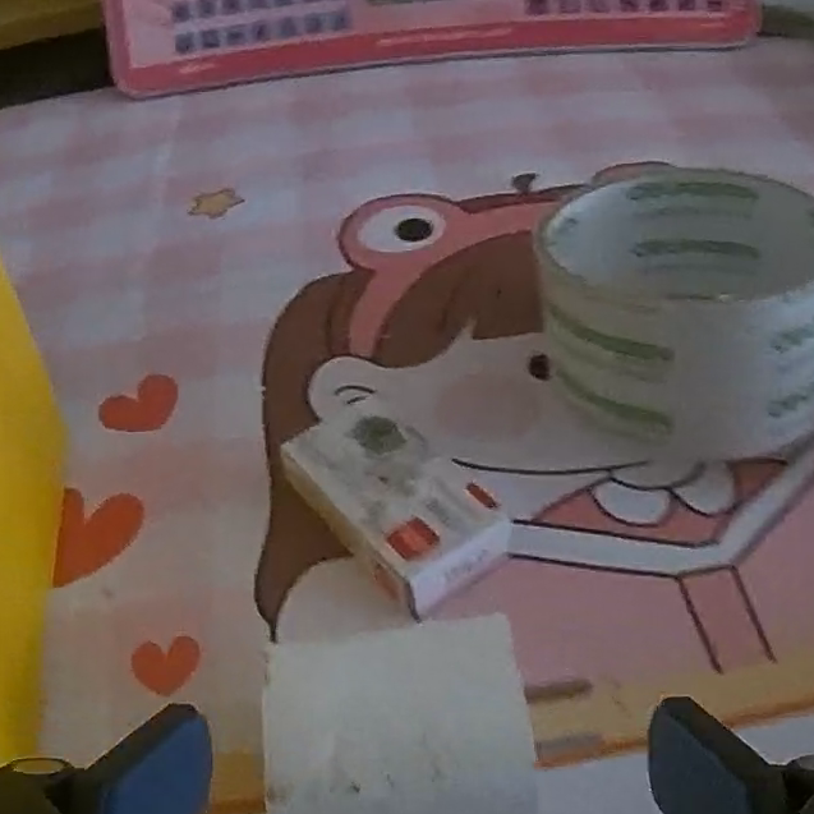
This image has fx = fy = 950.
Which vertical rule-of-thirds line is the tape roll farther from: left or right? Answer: Left
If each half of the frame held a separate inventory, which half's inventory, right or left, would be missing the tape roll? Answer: Left
